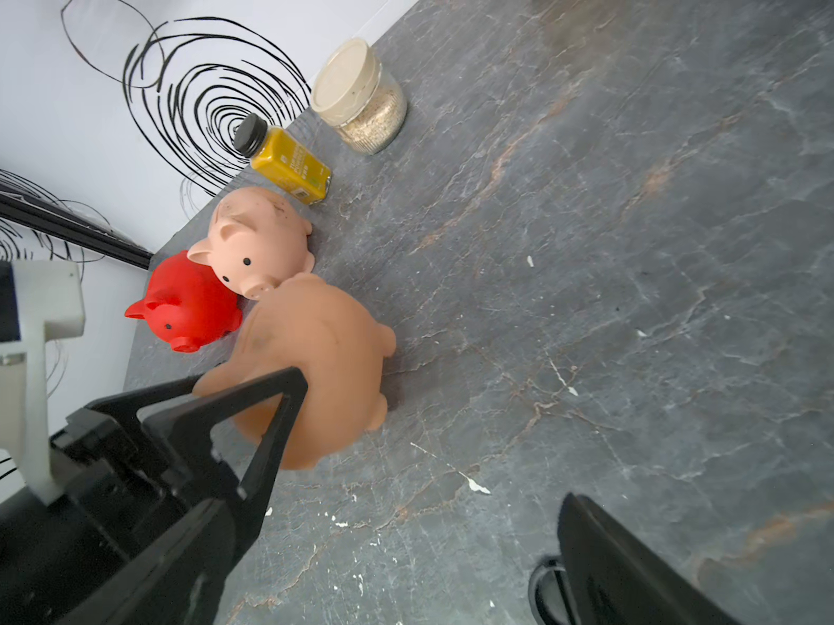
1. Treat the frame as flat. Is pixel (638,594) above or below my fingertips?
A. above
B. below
B
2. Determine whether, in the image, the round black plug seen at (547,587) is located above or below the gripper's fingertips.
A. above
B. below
B
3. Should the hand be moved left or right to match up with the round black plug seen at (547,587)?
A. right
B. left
A
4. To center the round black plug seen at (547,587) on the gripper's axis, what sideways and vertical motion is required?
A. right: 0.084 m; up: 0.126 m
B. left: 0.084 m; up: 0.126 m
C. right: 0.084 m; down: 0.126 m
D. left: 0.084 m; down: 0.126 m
C
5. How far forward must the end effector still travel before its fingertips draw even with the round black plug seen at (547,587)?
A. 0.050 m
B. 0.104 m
A
